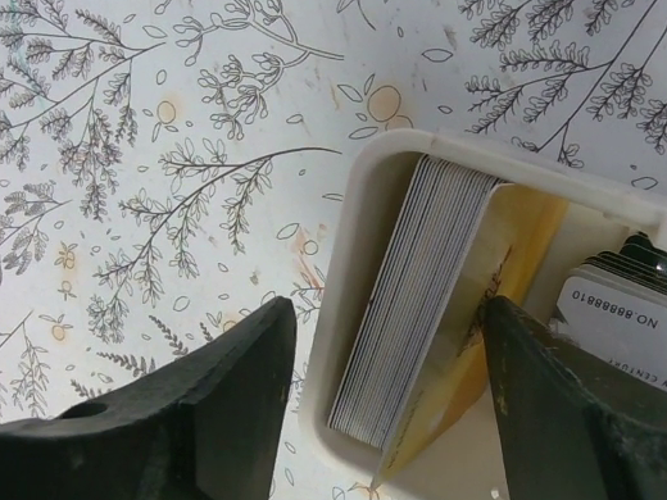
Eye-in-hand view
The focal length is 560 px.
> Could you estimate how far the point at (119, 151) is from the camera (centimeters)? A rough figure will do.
I'd estimate 25cm.
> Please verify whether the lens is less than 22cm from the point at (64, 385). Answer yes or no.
No
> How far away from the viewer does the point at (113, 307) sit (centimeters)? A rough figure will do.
It's about 27cm away.
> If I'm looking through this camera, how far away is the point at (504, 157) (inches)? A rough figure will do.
Depth: 4in.
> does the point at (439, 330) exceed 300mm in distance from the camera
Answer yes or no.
No
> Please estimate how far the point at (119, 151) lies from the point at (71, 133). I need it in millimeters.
About 28mm, straight-line.
